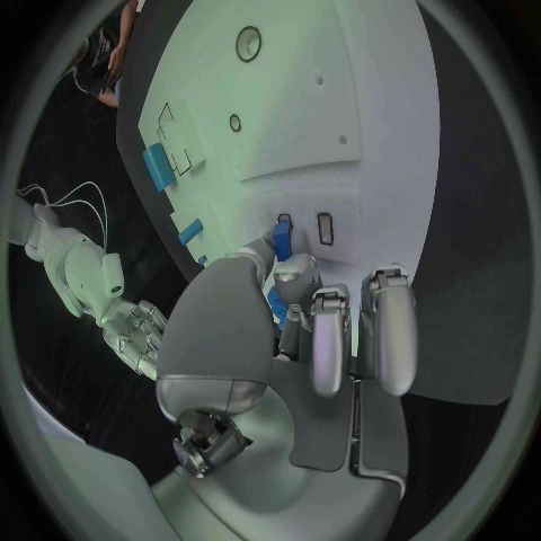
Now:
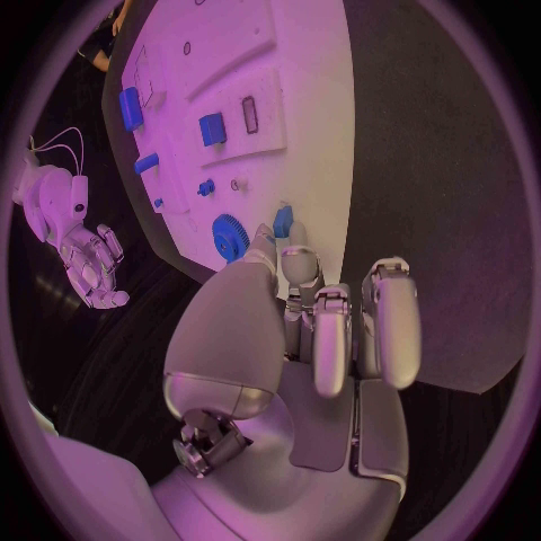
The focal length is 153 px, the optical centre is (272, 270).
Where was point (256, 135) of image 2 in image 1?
[330, 248]
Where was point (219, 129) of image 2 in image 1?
[290, 235]
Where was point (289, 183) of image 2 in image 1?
[355, 284]
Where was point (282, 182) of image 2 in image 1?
[348, 283]
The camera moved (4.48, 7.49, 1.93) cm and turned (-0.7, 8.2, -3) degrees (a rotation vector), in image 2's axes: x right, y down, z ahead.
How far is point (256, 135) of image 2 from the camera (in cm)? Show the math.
Match in image 1: (330, 248)
Lens distortion: too large to triangulate
Depth: about 10.7 cm
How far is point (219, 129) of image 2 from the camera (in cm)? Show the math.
Match in image 1: (290, 235)
Lens distortion: too large to triangulate
Depth: about 10.8 cm
